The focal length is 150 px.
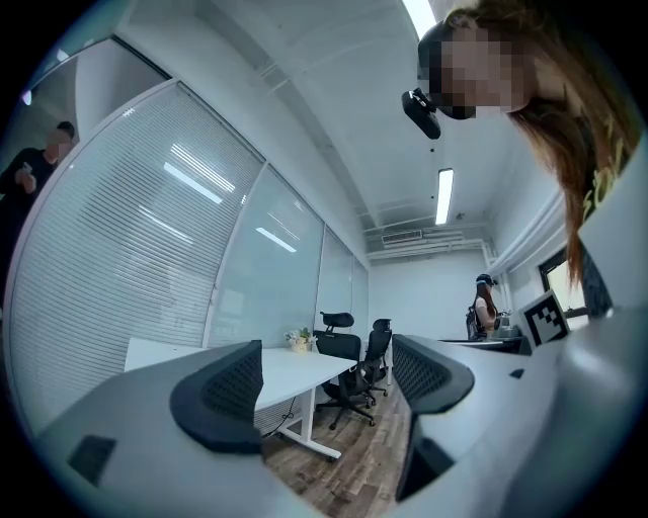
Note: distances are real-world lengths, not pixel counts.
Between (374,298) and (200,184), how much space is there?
3694 millimetres

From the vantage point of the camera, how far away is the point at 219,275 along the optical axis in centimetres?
81.2

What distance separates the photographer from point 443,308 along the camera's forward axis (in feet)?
9.26

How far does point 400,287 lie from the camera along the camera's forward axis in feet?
11.21

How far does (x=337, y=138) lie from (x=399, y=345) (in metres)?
2.51

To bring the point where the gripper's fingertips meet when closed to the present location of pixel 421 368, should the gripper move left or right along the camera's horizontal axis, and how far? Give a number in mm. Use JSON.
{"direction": "right", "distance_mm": 37}

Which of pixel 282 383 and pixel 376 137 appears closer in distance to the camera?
pixel 282 383

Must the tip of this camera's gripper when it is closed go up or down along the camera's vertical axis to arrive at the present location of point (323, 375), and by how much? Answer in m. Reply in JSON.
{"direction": "down", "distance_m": 0.505}

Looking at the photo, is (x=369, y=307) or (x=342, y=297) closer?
(x=342, y=297)

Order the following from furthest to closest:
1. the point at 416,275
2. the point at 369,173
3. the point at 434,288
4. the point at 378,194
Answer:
the point at 416,275 → the point at 434,288 → the point at 378,194 → the point at 369,173

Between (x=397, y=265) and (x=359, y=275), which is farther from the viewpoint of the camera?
(x=397, y=265)

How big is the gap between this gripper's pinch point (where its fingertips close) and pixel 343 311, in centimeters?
229.1

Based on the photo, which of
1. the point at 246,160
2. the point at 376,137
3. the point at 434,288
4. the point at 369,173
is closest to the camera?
the point at 246,160

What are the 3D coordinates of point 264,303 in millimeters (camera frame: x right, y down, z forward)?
(-476, 325, 1095)

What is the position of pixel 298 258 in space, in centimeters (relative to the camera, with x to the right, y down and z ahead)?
(-29.0, -2.1, 151.2)

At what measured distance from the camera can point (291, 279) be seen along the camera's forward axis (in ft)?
4.55

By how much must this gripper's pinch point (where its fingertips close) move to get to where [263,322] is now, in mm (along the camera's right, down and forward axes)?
(-486, 413, 947)

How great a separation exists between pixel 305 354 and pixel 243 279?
718 mm

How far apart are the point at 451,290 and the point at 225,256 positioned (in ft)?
13.39

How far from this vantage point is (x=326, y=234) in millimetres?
2104

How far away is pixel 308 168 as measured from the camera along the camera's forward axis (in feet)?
6.06

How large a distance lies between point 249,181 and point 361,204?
8.302 ft

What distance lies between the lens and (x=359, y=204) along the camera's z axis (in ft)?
10.30

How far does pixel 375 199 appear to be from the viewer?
2.85 m

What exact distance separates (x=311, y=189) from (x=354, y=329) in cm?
238.6

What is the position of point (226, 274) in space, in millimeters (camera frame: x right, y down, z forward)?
(-641, 90, 865)

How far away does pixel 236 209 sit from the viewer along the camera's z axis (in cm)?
97.4
